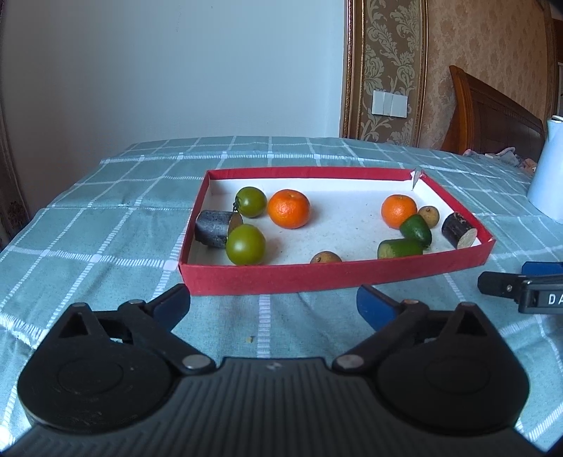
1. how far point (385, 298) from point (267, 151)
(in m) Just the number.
0.466
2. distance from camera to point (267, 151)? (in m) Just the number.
0.533
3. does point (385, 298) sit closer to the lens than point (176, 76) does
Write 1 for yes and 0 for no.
1
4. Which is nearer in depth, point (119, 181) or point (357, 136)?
point (119, 181)
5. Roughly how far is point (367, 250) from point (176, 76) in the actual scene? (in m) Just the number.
0.771
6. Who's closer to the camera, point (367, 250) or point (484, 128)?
point (367, 250)
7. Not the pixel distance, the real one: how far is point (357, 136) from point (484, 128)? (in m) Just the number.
0.818
